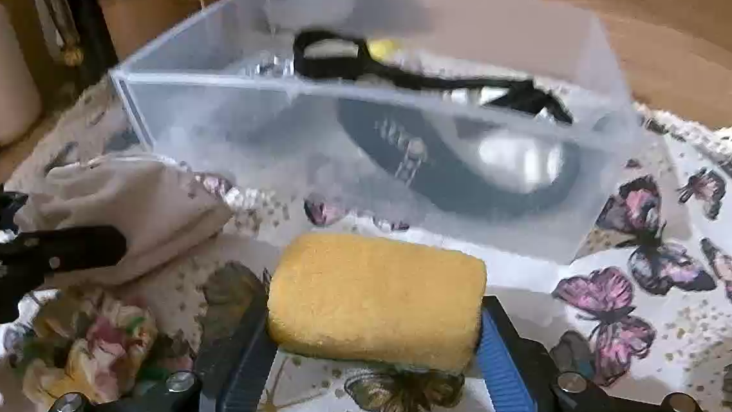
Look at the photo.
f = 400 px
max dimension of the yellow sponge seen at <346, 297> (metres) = 0.059
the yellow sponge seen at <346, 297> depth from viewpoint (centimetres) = 10.4
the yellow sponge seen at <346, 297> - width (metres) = 0.036
